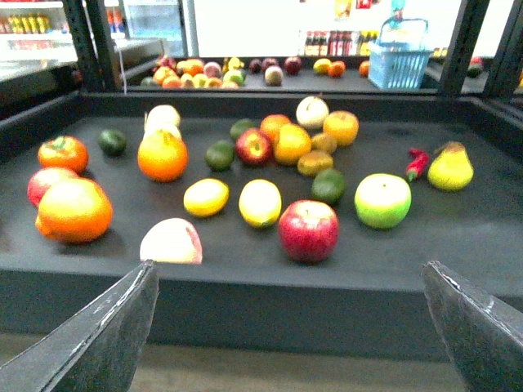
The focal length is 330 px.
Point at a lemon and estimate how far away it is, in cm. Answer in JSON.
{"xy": [260, 203], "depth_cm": 50.4}
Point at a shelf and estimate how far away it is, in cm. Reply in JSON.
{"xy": [458, 246], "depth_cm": 48.7}
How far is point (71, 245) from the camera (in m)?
0.480
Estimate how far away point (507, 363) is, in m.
0.070
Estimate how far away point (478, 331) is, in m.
0.077
